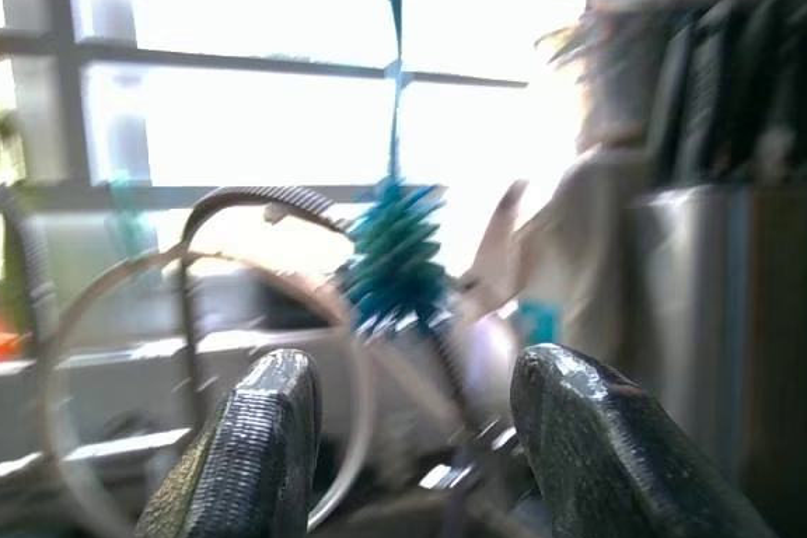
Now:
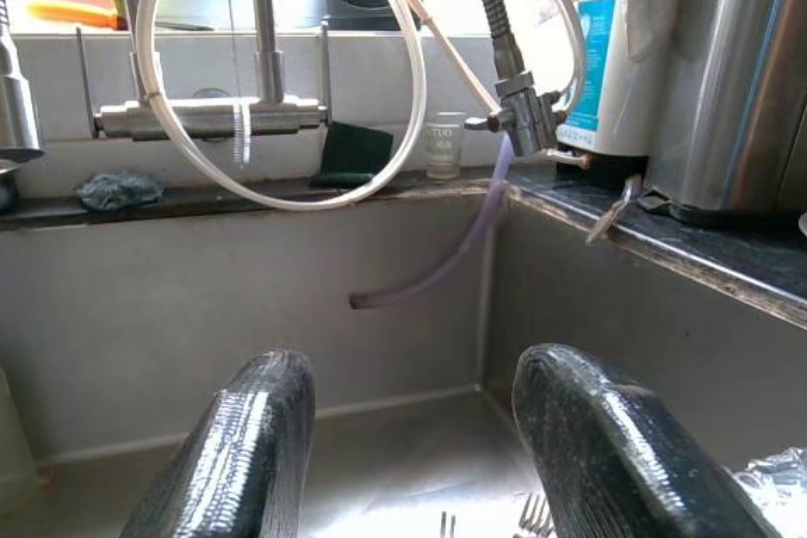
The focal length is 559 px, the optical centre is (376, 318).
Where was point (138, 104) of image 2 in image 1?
[40, 456]
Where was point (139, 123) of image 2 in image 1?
[39, 481]
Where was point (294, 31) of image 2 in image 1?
[224, 345]
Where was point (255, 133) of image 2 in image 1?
hidden
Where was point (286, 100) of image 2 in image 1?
hidden
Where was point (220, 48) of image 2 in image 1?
[142, 370]
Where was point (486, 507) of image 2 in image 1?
out of view
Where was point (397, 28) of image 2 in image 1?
[336, 328]
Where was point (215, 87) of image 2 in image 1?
[134, 412]
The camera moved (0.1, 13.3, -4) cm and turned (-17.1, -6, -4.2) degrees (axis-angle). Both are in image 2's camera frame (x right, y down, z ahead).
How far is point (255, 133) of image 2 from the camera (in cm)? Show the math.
Same point in image 1: hidden, so can't triangulate
Depth by eye ≈ 47.0 cm
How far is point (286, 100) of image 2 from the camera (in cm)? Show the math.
Same point in image 1: hidden, so can't triangulate
Depth by eye ≈ 46.8 cm
